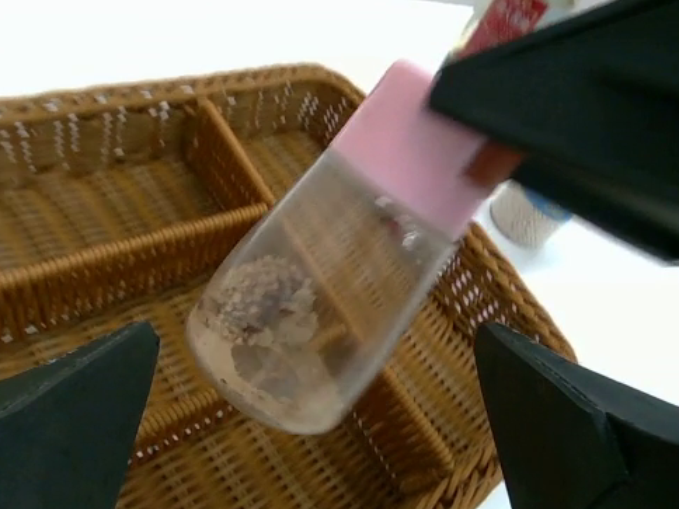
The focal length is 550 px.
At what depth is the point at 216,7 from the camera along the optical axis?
1.661 ft

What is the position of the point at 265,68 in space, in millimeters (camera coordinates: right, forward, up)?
(-51, 378, 128)

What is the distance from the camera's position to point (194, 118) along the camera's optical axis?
0.344 metres

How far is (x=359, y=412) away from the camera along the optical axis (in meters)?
0.303

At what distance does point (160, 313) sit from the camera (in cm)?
30.3

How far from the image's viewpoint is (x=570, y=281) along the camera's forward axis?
1.551ft

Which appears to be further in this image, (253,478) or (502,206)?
(502,206)

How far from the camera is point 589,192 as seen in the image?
0.173 meters

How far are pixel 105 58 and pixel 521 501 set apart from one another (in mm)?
420

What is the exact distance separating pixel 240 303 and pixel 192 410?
97 millimetres

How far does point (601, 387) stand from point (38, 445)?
3.83 inches

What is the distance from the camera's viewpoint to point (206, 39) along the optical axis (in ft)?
1.549

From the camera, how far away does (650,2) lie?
12.2 centimetres

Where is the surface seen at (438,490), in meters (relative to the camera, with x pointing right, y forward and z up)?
(0.046, 0.250, -0.109)

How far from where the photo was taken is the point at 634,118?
12.3 cm

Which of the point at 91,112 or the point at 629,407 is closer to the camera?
the point at 629,407

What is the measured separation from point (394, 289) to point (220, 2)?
455 mm

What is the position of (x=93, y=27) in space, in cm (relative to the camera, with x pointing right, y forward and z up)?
(-19.3, 42.8, 17.8)

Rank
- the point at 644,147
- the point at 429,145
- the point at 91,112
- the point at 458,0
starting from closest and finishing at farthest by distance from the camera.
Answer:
the point at 644,147, the point at 429,145, the point at 91,112, the point at 458,0

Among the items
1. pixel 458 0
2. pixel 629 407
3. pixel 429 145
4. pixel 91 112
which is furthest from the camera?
pixel 458 0

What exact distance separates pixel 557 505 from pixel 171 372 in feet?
0.760

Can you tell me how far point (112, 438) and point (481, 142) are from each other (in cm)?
11.6

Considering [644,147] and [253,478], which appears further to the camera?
[253,478]
